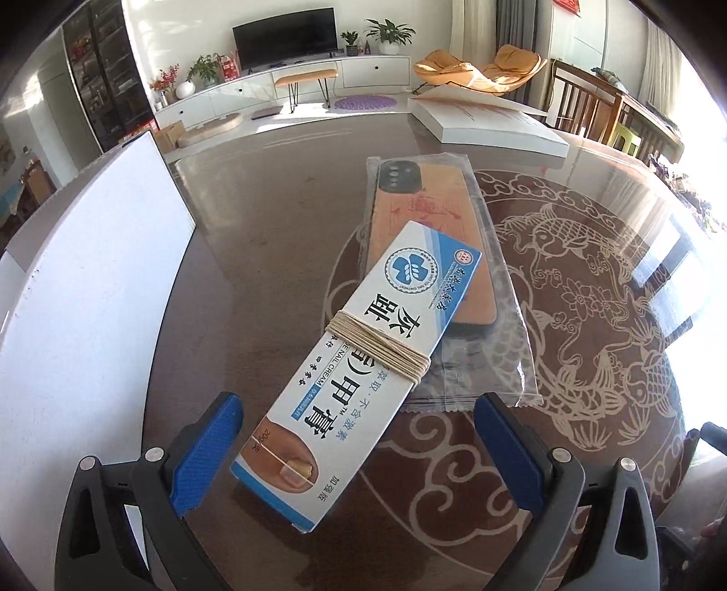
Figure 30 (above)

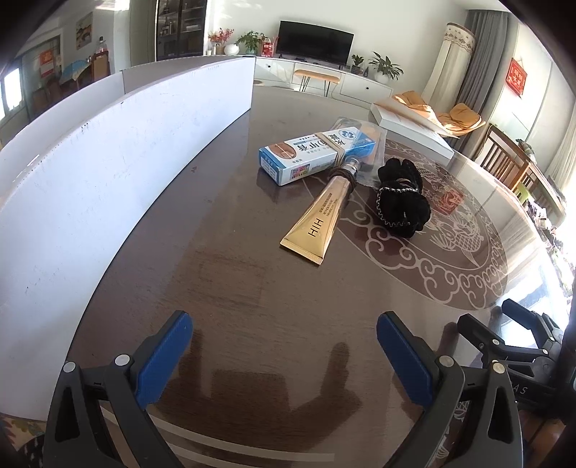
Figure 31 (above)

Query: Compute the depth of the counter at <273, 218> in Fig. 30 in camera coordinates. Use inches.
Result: 8.3 in.
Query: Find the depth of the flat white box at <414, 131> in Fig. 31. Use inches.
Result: 15.3 in.
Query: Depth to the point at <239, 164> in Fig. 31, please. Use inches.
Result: 9.2 in.
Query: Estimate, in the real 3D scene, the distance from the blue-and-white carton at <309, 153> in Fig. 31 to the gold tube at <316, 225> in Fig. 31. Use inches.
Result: 3.4 in.
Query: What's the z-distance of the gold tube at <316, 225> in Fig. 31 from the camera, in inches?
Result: 7.0 in.
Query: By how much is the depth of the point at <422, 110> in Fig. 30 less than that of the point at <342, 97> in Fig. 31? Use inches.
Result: 73.9 in.
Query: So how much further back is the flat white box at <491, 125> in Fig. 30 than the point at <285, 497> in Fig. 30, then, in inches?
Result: 6.8 in.
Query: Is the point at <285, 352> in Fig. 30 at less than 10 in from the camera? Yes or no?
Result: Yes.
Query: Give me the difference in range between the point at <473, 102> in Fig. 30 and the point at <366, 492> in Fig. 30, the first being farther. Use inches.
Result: 7.7 in.
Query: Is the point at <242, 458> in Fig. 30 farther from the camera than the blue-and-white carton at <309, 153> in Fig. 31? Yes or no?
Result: No.
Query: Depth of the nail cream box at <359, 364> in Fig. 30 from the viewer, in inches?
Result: 4.3 in.
